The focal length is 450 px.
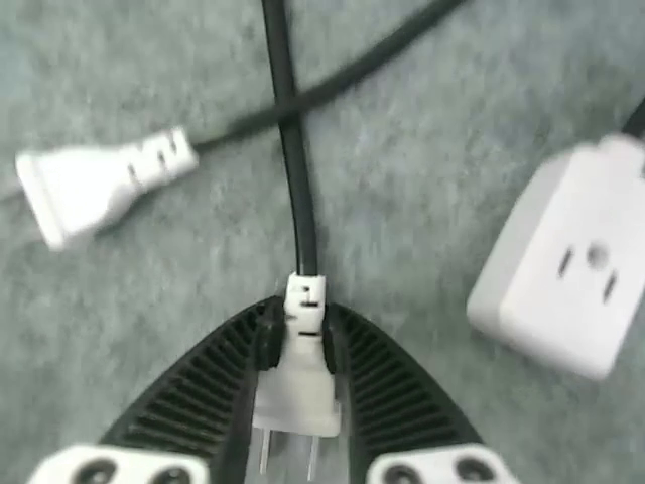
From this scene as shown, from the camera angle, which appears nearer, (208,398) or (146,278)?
(208,398)

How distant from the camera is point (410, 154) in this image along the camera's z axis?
0.116 metres

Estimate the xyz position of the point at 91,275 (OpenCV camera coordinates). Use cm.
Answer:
(-6.2, 0.8, 11.7)

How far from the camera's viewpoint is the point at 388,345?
0.343ft

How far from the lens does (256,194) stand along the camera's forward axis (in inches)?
4.55

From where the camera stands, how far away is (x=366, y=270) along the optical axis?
4.70 inches

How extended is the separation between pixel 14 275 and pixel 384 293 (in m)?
0.095

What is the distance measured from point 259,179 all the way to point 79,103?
0.047 metres

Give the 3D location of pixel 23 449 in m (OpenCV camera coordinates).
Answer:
(-0.084, 0.056, 0.123)

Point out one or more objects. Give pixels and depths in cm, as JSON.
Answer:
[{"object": "white outlet block", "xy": [559, 266], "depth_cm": 9.7}, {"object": "white two-prong plug", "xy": [299, 387], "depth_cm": 11.4}]

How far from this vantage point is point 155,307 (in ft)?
0.389

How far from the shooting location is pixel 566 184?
0.320ft

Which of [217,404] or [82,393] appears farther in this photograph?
[82,393]

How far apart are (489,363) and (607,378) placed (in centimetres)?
3.4

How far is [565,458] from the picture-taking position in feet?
0.426

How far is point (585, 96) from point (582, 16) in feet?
0.064

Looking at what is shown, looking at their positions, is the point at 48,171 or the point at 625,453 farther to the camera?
the point at 625,453

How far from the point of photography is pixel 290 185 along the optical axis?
11.3 centimetres
